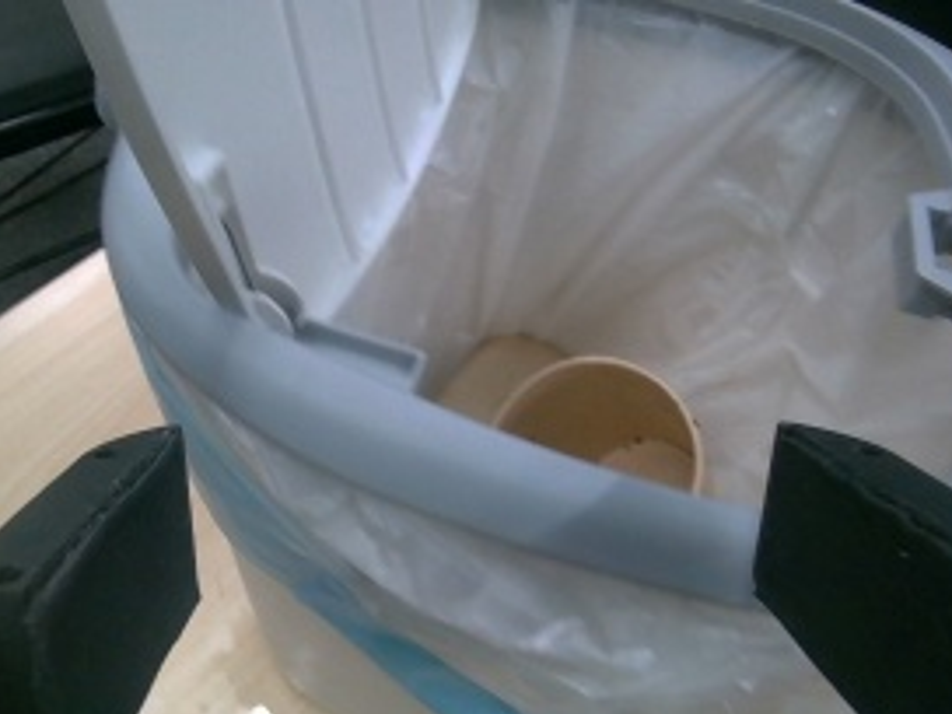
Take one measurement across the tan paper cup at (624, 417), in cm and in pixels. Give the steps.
Actual size ≈ 6.8 cm
Edges: (524, 384), (697, 442)
Size in pixels = √((697 - 524)² + (442 - 384)²) = 182 px
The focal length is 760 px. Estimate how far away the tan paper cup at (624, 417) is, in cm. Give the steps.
Distance = focal length × actual size / size in pixels = 760 × 6.8 / 182 = 28.4 cm
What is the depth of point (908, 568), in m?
0.071
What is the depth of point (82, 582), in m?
0.071
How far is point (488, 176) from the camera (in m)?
0.279
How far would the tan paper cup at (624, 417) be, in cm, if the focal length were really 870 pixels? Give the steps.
Distance = focal length × actual size / size in pixels = 870 × 6.8 / 182 = 32.5 cm
